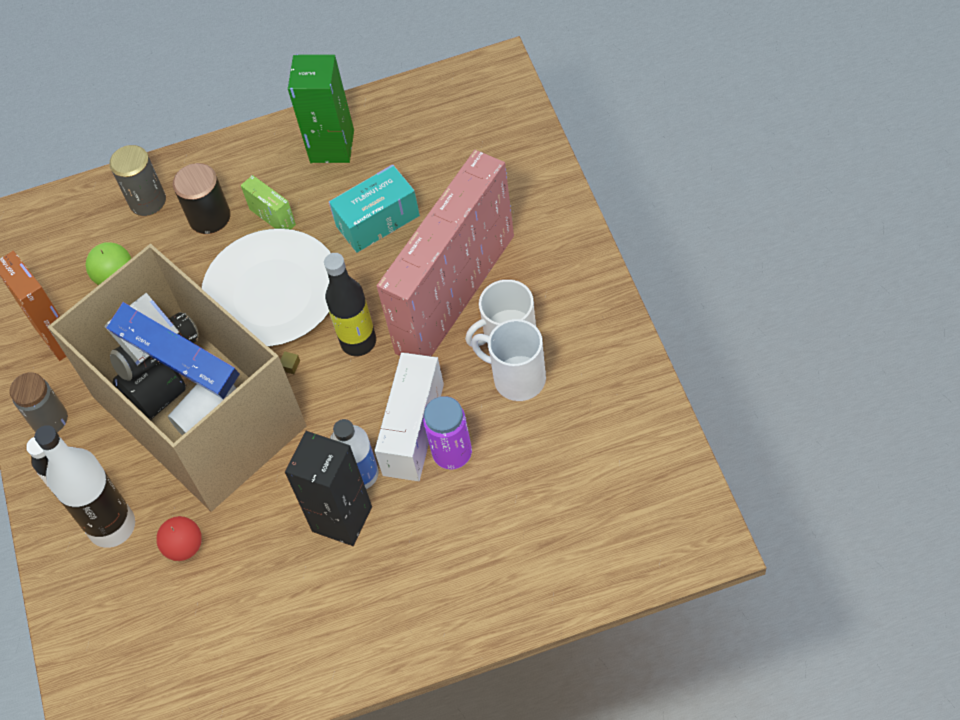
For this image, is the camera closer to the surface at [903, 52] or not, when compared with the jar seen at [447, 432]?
no
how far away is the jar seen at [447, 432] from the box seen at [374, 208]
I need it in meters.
0.47
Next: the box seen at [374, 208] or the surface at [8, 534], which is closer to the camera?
box seen at [374, 208]
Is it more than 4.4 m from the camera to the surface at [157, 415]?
no
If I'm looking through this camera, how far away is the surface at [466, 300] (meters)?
2.45
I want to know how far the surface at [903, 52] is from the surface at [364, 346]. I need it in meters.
1.73
